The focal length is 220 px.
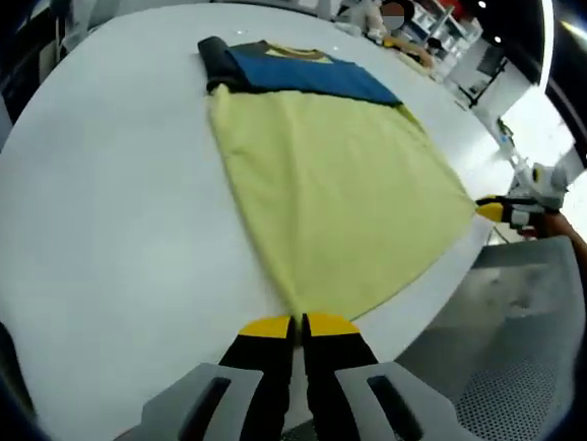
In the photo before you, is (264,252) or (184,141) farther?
(184,141)

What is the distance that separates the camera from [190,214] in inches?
5.29

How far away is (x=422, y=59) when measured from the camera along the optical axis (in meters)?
0.95

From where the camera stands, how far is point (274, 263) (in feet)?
0.45

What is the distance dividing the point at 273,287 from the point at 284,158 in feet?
0.35

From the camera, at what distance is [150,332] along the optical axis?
0.305 feet

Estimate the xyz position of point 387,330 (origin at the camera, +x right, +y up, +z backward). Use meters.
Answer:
(0.071, -0.085, -0.139)

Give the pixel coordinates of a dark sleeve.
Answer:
(215, 58)

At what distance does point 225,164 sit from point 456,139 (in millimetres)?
579

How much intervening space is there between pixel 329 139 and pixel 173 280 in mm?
191

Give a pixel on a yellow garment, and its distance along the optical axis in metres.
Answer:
[326,186], 0.179 metres

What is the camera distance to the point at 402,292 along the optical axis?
0.16 metres

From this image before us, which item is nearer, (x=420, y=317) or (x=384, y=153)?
(x=420, y=317)

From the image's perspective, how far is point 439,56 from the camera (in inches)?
105.35

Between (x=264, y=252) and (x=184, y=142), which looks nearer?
(x=264, y=252)

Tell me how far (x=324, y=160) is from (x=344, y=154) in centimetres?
2.9

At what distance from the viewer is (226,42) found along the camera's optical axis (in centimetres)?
28.2

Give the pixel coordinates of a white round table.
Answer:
(103, 205)

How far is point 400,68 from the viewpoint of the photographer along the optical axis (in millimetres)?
624

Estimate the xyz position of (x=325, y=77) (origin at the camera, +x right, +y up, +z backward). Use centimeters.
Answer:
(4.8, 22.2, -28.1)
